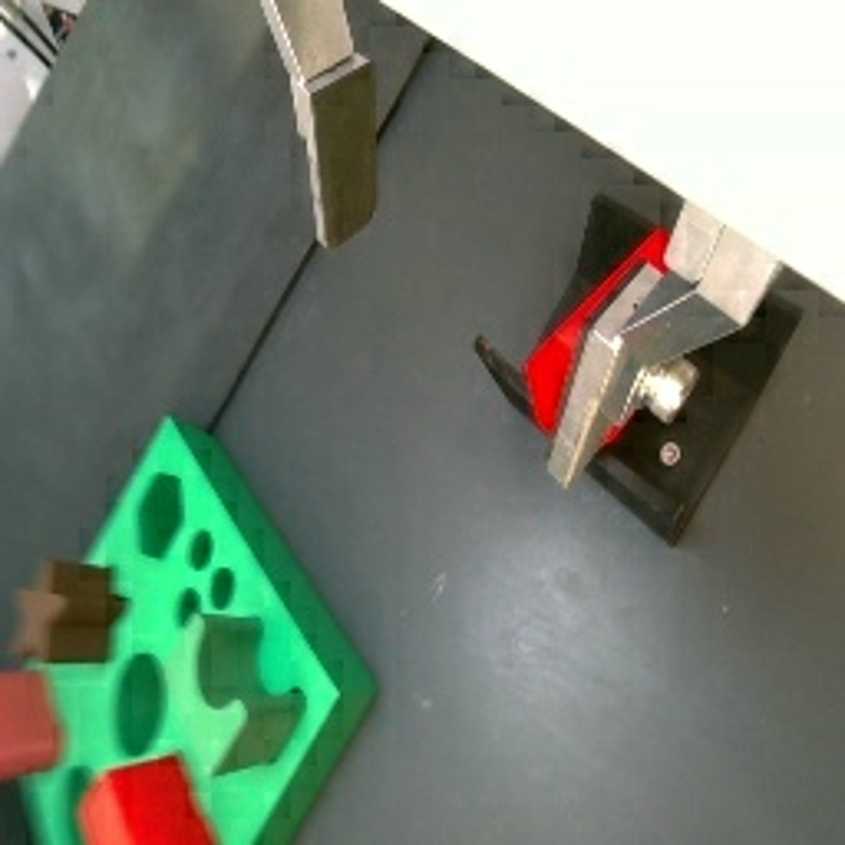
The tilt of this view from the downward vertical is 29°.
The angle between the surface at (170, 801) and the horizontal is 89°.
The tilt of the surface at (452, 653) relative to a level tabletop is 0°.
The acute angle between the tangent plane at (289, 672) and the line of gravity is 89°.
